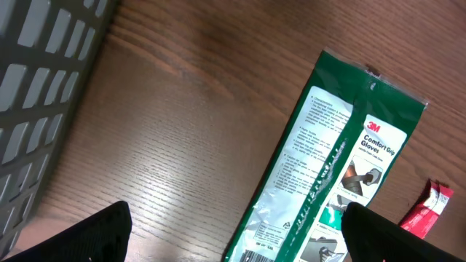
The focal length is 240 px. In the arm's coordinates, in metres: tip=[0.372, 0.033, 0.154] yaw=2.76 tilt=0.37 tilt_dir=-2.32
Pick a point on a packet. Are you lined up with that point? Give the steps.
Packet: pixel (354, 117)
Where the gripper would land: (213, 146)
Gap right in the picture: about 0.153 m
Gap up in the picture: about 0.033 m
Picture right, in the arm's axes = (cos(yaw), sin(yaw)) = (cos(2.76), sin(2.76)) = (-0.928, 0.372)
Picture up, in the arm's axes = (-sin(yaw), cos(yaw)) = (-0.372, -0.928)
Move = gap right * picture right + gap up * picture up = 0.153 * (-0.928, 0.372) + 0.033 * (-0.372, -0.928) = (-0.154, 0.026) m
Goal = tip + move = (0.372, 0.033) + (-0.154, 0.026) = (0.218, 0.059) m
Length of the move = sqrt((-0.154)^2 + 0.026^2) = 0.156 m
Lined up (within 0.02 m)? 0.156 >= 0.02, so no
